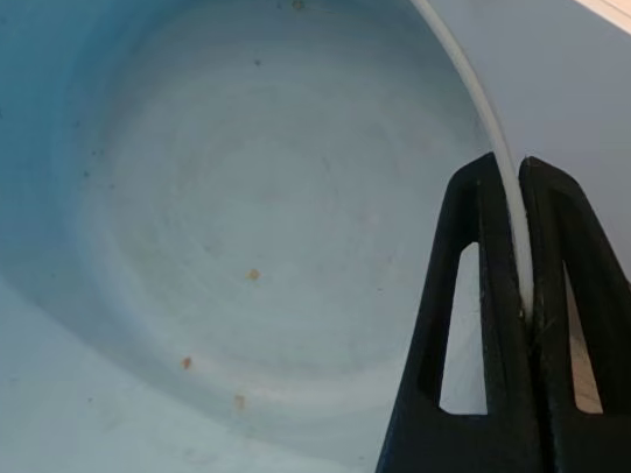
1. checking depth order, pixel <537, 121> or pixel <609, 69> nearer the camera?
pixel <609, 69>
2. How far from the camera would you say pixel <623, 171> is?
70.7 cm
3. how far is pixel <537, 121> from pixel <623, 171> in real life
12.9 cm
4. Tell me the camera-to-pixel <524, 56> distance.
76.1 cm
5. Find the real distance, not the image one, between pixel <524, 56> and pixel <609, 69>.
12.8 cm
